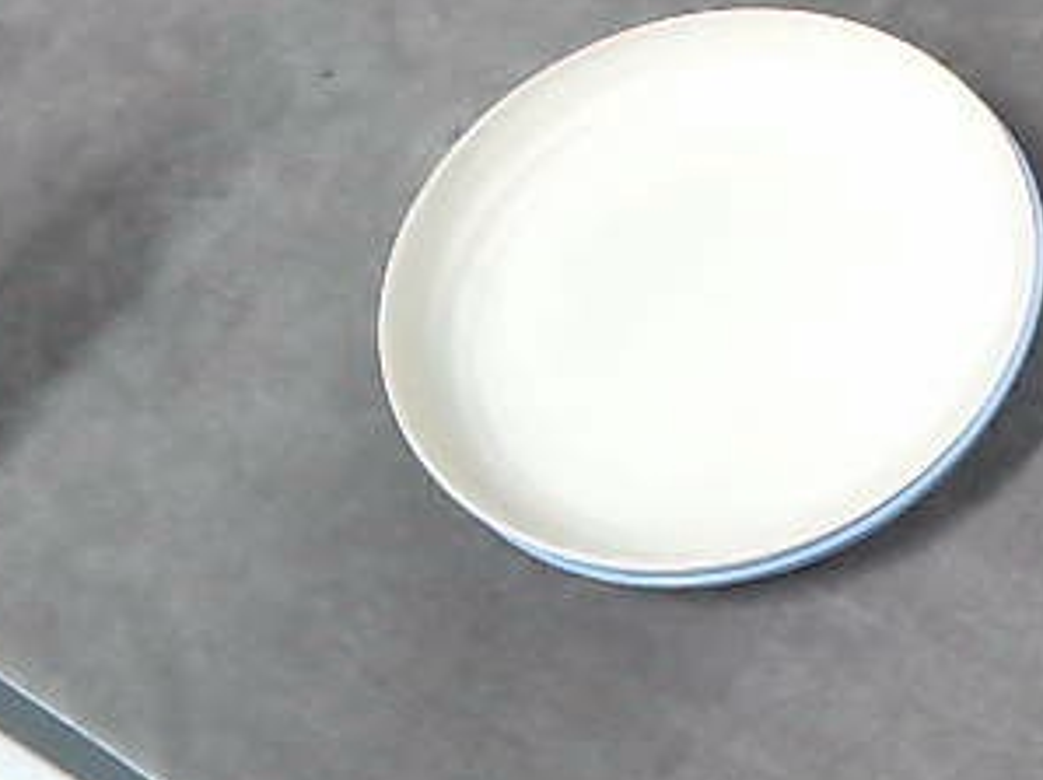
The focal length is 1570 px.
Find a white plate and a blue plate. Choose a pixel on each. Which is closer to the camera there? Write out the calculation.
White plate: at (715, 285), depth ≈ 49.7 cm
Blue plate: at (960, 445), depth ≈ 43.1 cm
Comparison: 43.1 < 49.7
Answer: blue plate
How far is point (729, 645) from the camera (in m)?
0.45
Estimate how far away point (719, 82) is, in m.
0.52
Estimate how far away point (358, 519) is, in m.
0.51
